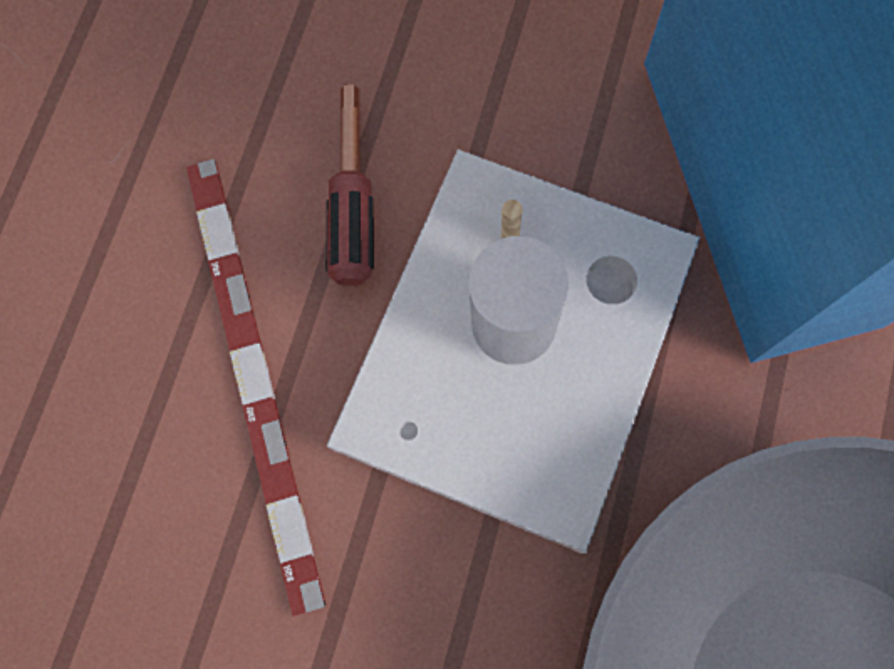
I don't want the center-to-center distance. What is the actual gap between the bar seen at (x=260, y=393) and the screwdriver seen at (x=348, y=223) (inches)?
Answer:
1.2 in
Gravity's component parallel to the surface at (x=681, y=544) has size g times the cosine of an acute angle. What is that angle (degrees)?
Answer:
41°
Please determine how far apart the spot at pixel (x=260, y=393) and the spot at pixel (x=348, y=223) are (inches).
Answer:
2.8 in
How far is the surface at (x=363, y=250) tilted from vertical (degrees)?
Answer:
39°
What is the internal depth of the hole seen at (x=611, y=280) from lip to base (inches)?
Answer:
0.5 in
